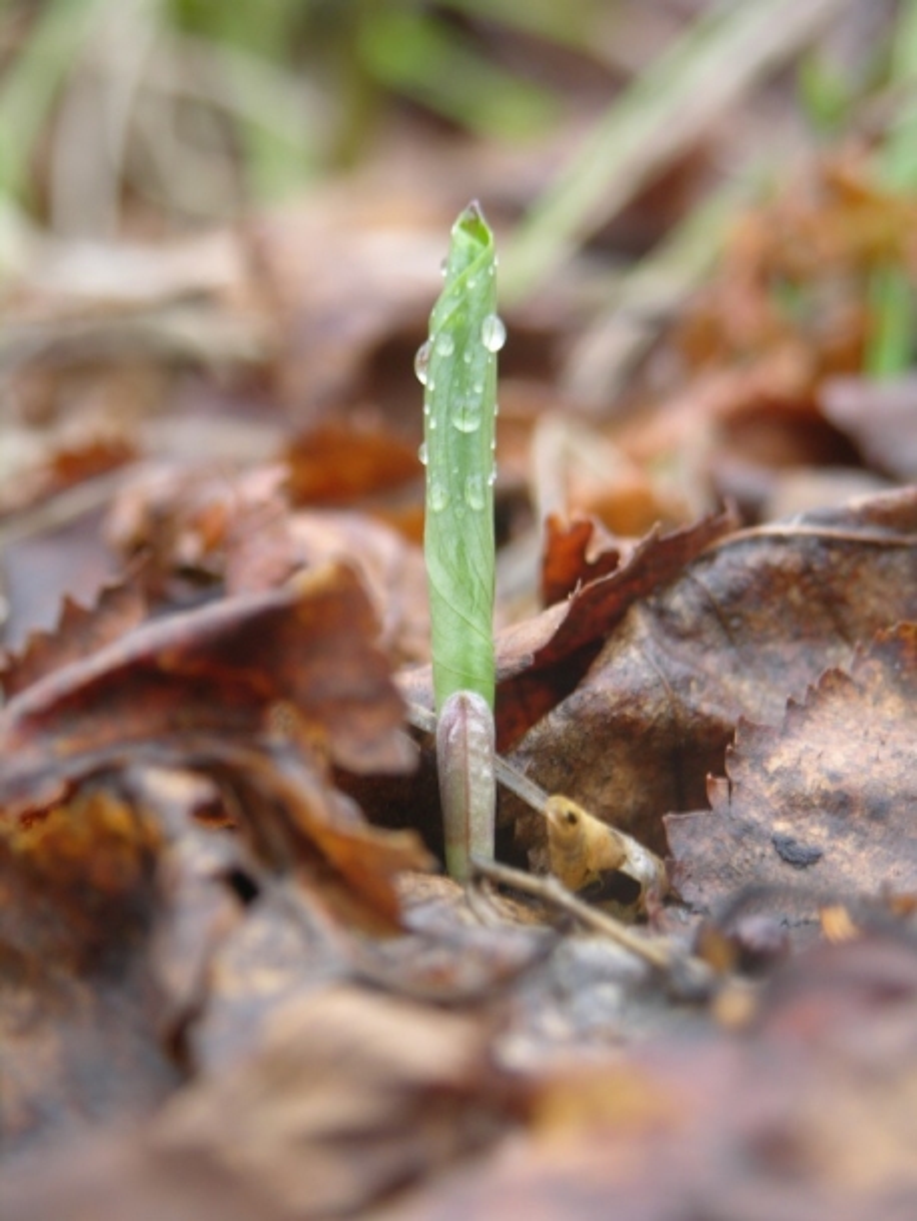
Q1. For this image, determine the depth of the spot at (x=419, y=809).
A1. About 15.9 cm from the camera.

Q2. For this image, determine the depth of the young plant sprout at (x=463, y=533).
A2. About 15.4 cm from the camera.

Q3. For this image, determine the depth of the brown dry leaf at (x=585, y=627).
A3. About 17.2 cm from the camera.

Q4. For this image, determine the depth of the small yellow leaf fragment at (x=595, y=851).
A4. About 15.4 cm from the camera.

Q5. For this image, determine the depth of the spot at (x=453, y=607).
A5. About 15.5 cm from the camera.

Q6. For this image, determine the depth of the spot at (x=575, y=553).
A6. About 18.4 cm from the camera.

